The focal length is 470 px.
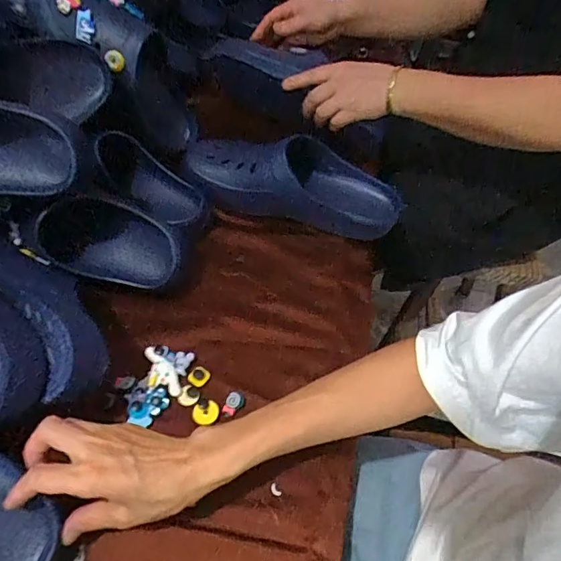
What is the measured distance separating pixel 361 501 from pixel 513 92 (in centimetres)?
48.9

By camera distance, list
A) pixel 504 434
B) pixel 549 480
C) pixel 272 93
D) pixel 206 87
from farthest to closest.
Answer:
1. pixel 206 87
2. pixel 272 93
3. pixel 549 480
4. pixel 504 434

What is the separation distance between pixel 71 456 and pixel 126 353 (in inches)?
6.09

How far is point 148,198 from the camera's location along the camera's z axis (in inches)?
24.04

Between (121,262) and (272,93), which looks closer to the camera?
(121,262)

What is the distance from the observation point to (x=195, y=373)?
1.597 ft

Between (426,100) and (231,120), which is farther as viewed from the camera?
(231,120)

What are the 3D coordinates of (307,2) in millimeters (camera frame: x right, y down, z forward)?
(43, -445, 750)

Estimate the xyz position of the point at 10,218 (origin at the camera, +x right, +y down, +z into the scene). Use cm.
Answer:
(-30.2, -6.9, 52.4)

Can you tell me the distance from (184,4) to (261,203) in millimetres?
479

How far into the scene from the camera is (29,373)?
0.375 m

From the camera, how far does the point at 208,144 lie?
25.42 inches

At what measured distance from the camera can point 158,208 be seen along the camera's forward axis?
61.3 centimetres

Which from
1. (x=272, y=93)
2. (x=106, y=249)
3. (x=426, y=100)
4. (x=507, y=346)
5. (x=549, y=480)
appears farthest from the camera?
(x=272, y=93)

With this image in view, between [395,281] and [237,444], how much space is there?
52.7 centimetres

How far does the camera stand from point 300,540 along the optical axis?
0.397 m

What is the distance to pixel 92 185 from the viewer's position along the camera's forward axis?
0.536 meters

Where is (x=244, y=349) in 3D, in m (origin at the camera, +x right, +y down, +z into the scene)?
(-0.040, 0.076, 0.517)

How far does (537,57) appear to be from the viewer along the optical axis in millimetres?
550

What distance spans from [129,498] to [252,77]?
57.7 cm

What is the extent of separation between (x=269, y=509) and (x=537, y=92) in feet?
1.653

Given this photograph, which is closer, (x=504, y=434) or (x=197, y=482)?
(x=197, y=482)

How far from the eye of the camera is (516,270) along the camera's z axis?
2.523ft
